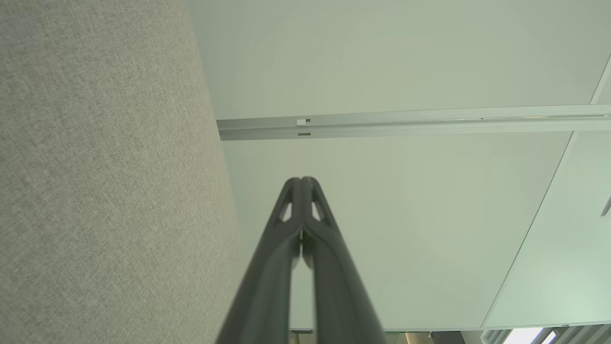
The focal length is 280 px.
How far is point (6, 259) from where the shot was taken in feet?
0.366

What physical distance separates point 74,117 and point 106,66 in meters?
0.047

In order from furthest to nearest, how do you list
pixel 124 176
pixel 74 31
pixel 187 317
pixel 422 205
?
pixel 422 205 > pixel 187 317 > pixel 124 176 > pixel 74 31

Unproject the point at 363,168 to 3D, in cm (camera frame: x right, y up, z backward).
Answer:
(16.0, 0.8, -76.6)

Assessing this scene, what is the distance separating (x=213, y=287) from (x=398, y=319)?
1.004 m

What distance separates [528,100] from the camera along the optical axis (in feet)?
2.052

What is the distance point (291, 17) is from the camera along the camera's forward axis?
56.7 cm

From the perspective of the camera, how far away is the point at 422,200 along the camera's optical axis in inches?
31.81

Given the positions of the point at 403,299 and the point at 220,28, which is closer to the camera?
the point at 220,28

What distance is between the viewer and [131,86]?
20.2 cm

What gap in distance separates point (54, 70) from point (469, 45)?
67.6 centimetres

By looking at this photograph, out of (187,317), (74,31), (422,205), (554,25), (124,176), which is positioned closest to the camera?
(74,31)

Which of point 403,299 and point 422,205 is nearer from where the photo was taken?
point 422,205

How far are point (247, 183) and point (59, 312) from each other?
69.1 cm

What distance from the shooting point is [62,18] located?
0.142 metres

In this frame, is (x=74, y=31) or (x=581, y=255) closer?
(x=74, y=31)

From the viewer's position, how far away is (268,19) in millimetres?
571

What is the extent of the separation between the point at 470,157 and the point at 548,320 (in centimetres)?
87.3

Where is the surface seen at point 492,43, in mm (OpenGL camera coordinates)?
(386, 264, -565)

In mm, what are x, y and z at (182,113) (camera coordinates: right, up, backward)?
(-131, 63, -287)

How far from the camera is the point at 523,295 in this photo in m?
0.994

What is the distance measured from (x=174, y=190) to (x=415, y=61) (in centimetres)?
55.8

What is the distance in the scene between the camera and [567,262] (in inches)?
35.55
